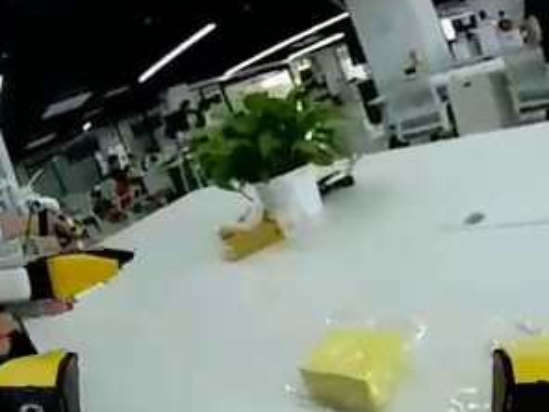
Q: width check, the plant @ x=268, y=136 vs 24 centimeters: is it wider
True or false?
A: False.
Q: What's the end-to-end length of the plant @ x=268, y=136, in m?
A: It measures roughly 0.354 meters.
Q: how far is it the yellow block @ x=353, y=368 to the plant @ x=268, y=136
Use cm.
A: That's roughly 57.1 centimeters.
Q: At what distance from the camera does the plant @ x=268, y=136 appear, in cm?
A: It's roughly 82.4 centimeters from the lens.
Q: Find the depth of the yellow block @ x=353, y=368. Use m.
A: 0.332 meters or so.
